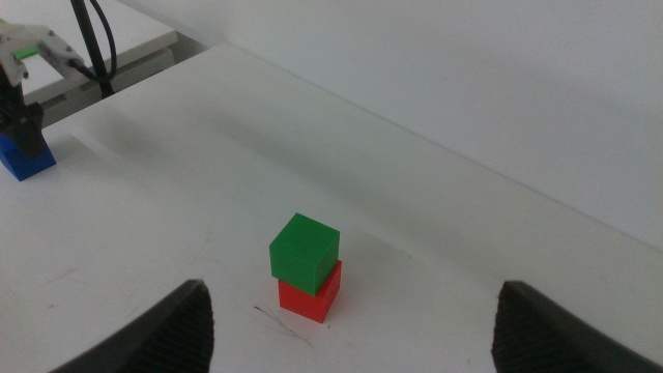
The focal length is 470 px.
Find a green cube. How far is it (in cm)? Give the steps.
Pixel: (305, 245)
Endpoints: (288, 283), (318, 222)
Size in the image = sqrt((318 - 288)**2 + (283 - 222)**2) = 68 px
Actual size ~ 6.6 cm
Depth = focal length * actual size / size in the image = 470 * 6.6 / 68 = 45.6 cm
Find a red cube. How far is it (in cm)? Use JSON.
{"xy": [307, 305], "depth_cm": 47.1}
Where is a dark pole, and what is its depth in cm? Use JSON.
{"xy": [99, 74], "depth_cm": 78.7}
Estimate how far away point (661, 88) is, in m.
0.48
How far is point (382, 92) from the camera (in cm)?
72.0
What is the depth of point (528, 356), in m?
0.10
